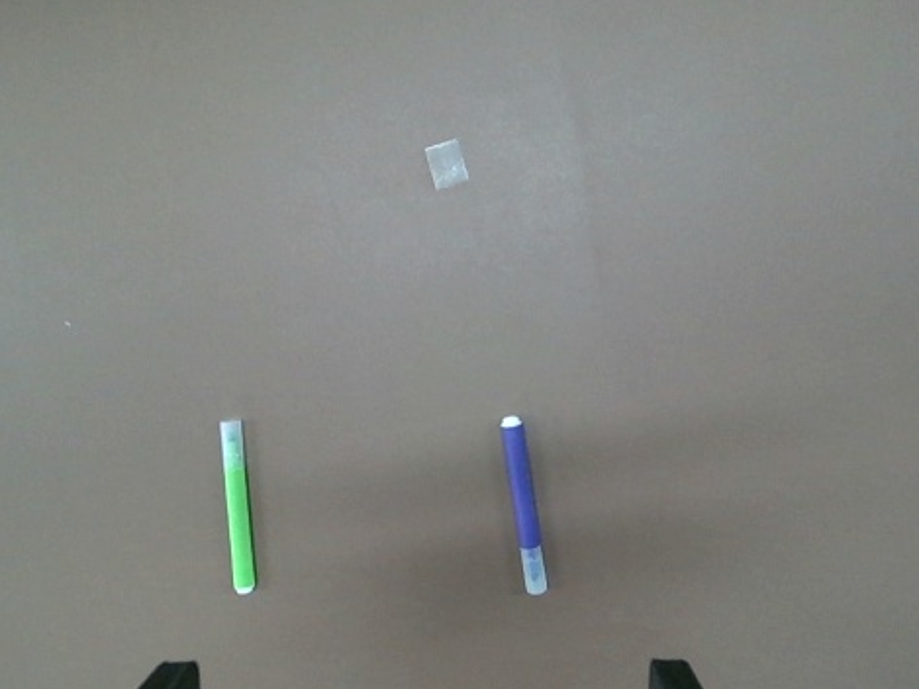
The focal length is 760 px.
If a sideways scanning beam hits the green pen at x=230, y=427 after the purple pen at x=514, y=431, is it travelling toward the right or left?
left
Reading the objects left to right like words in a sentence, does the purple pen at x=514, y=431 come before or after the green pen at x=230, y=427?
after
